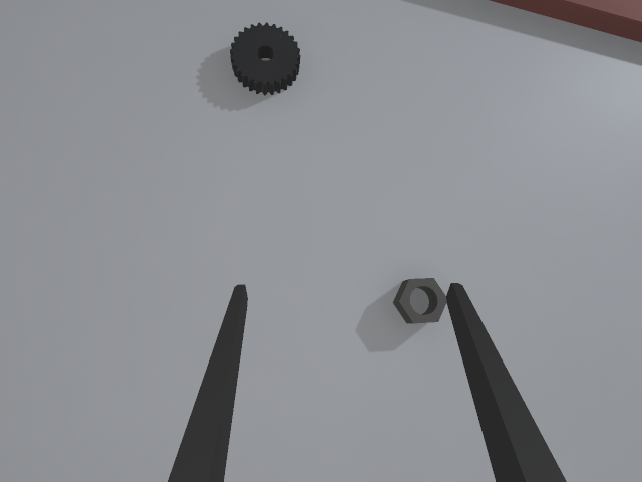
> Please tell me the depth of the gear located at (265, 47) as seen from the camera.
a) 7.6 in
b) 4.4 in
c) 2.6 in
a
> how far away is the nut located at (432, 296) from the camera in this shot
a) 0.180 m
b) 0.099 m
a
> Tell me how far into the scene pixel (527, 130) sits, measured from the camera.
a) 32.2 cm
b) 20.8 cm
b
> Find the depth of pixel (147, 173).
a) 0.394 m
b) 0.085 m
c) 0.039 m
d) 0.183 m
d
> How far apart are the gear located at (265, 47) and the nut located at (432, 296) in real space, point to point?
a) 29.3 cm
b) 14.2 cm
b
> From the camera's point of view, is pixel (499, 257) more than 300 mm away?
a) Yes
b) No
b
